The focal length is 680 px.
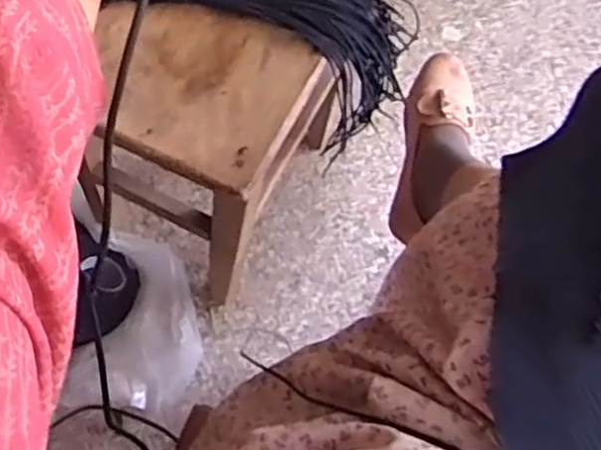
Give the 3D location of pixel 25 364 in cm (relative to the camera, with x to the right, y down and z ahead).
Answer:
(-9.2, 4.6, 22.0)

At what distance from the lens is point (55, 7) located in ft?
0.919

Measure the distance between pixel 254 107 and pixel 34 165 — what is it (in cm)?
35.9

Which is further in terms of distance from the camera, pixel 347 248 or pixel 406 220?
pixel 347 248

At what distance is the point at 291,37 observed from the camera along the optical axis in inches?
24.87

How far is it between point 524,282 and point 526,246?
0.021 m

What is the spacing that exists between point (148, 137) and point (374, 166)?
0.552 metres

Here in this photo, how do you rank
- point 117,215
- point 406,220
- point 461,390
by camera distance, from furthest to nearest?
point 117,215
point 406,220
point 461,390

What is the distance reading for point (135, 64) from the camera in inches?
23.69

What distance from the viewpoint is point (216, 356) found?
0.931 metres

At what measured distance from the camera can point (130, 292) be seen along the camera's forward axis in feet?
3.012

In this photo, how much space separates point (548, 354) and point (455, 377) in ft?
0.185

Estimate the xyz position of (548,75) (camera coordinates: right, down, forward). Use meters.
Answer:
(0.408, -0.259, 1.217)

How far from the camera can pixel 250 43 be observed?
63.2 centimetres

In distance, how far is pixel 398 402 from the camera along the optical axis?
17.68 inches

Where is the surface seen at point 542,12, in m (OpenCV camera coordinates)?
(0.417, -0.382, 1.258)

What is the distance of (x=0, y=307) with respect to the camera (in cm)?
22.2

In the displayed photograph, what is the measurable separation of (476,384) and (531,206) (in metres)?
0.111

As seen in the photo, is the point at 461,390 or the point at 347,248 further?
the point at 347,248

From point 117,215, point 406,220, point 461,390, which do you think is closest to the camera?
point 461,390

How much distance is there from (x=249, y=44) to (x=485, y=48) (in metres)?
0.694

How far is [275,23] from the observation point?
2.082 ft
